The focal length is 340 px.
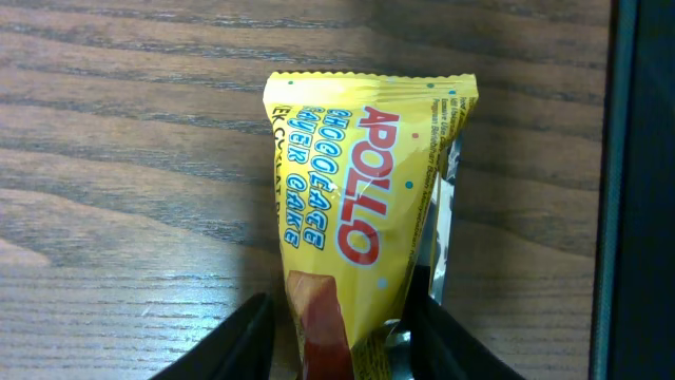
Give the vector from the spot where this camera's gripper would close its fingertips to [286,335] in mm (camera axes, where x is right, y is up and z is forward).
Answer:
(-15, -8, 4)

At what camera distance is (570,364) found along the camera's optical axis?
0.101m

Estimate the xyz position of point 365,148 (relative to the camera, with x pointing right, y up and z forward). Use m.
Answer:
(0.005, 0.009, 0.075)

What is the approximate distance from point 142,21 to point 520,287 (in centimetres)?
13.5

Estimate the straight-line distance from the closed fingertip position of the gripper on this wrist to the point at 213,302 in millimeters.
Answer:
36

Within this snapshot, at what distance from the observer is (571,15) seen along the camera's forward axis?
99 mm

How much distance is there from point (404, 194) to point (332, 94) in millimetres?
33

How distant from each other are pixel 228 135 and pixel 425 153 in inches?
2.23

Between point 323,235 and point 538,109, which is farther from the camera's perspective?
point 538,109

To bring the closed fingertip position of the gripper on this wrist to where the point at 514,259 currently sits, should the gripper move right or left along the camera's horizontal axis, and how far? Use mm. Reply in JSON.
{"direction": "right", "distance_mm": 52}

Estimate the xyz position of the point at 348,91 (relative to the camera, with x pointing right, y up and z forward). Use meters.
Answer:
(0.002, 0.025, 0.087)

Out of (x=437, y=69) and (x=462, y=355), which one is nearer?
(x=462, y=355)

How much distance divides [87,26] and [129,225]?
0.059 meters

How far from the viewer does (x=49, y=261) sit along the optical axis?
9.9 centimetres

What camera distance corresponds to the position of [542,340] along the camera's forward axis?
0.101 meters

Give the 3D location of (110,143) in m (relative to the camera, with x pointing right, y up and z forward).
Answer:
(-0.067, 0.014, 0.099)

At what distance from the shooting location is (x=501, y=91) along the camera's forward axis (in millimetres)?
99

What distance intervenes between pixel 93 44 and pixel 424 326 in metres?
0.118

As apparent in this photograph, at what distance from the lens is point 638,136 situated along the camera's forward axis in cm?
9.7

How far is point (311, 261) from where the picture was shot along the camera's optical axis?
74 millimetres

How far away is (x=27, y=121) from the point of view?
0.098 m

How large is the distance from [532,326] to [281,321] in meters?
0.074

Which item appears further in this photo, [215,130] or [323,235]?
[215,130]

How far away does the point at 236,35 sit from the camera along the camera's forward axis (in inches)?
3.87
